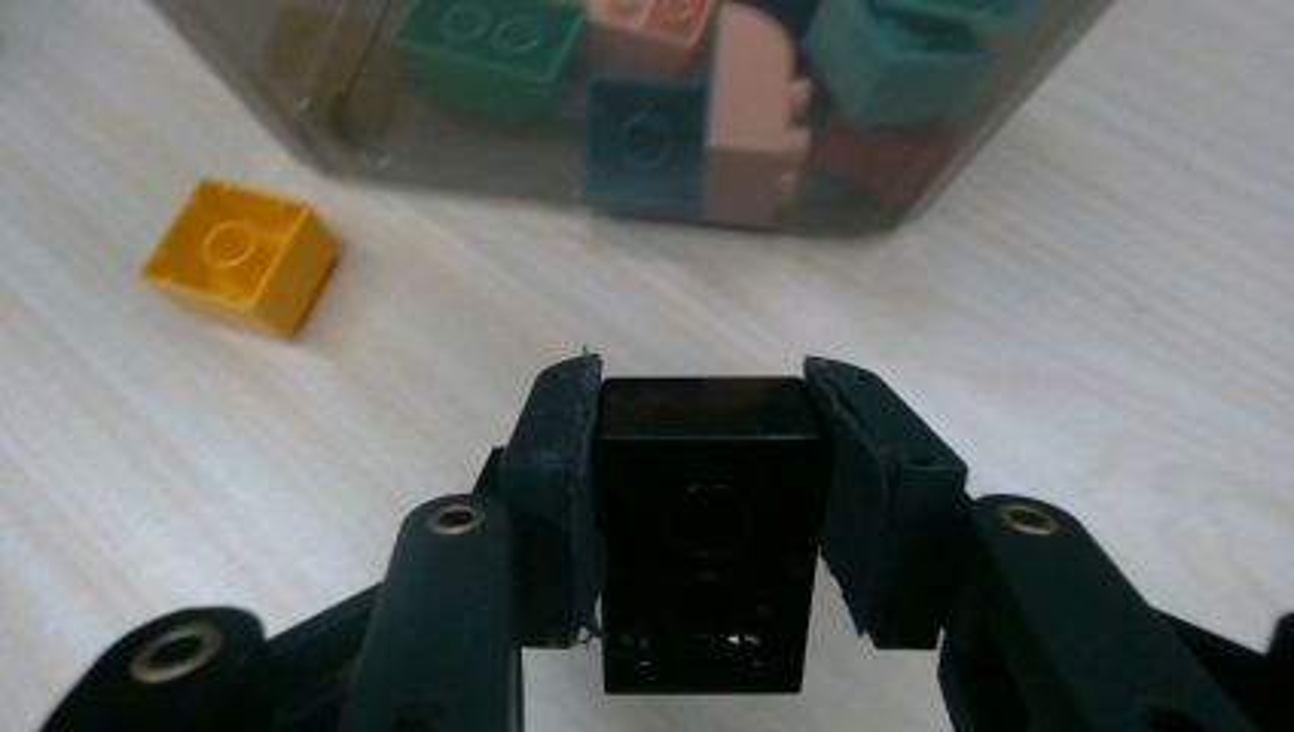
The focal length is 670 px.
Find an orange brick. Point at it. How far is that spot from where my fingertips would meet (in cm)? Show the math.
Where the fingertips would meet: pixel (698, 404), depth ≈ 11.2 cm
Orange brick: pixel (242, 254), depth ≈ 17.1 cm
Ahead = object depth - fingertip depth = 17.1 - 11.2 = 5.9 cm
Right of the fingertips ≈ -11.3 cm
Down from the fingertips ≈ -3.5 cm
Straight-line distance = √(ahead² + right² + down²) = √(5.9² + (-11.3)² + (-3.5)²) = 13.2 cm
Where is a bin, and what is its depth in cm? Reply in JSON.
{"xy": [456, 144], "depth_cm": 18.7}
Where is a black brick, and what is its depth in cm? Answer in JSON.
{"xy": [706, 550], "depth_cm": 8.7}
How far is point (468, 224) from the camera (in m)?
0.193
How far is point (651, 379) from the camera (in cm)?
9.8
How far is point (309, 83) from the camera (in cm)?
16.2
